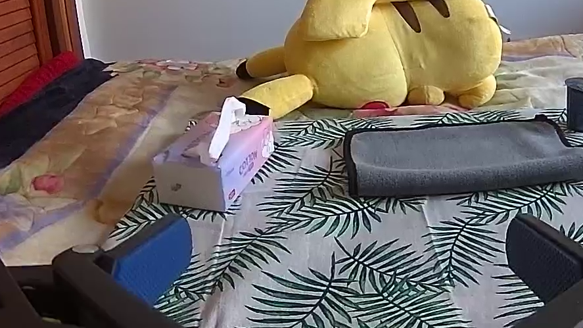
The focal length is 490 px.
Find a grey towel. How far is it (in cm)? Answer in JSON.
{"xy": [463, 160], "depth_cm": 54.3}
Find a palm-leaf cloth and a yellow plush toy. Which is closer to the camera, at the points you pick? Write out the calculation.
Palm-leaf cloth: pixel (348, 261), depth ≈ 39.8 cm
Yellow plush toy: pixel (388, 51), depth ≈ 78.9 cm
Depths: 39.8 < 78.9
Answer: palm-leaf cloth
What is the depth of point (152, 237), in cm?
11.2
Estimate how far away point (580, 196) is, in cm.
47.0
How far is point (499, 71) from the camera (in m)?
0.963
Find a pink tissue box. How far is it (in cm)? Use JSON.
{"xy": [217, 160], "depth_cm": 47.2}
